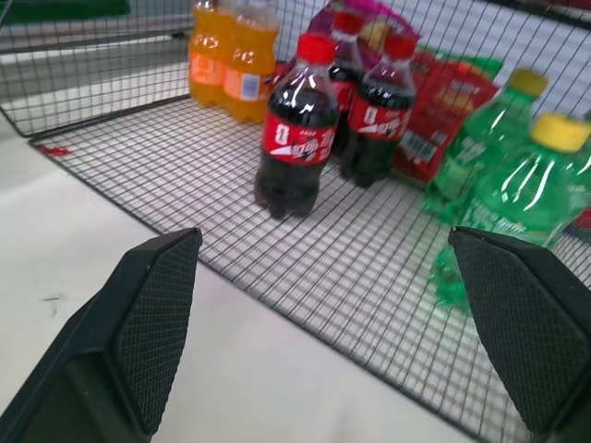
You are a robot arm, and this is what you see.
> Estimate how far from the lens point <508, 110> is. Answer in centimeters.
31.5
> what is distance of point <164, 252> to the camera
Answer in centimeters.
7.8
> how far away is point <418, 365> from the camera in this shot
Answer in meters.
0.249
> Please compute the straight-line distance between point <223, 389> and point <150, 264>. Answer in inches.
6.6
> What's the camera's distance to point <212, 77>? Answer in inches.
18.3
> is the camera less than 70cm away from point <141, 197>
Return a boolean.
true
